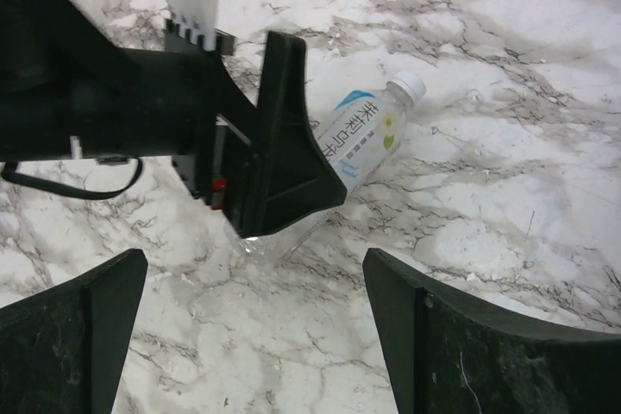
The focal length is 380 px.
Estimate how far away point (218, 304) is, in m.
0.386
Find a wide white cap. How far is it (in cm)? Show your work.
Location: (407, 79)
Opposite edges: (398, 73), (423, 96)
Size in pixels = sqrt((423 - 398)**2 + (96 - 73)**2) = 34 px
True size ~ 2.7 cm
Depth = focal length * true size / size in pixels = 380 * 2.7 / 34 = 30.2 cm
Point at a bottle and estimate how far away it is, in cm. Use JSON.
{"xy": [359, 135], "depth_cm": 29.8}
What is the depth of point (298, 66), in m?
0.160
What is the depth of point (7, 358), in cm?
7.0
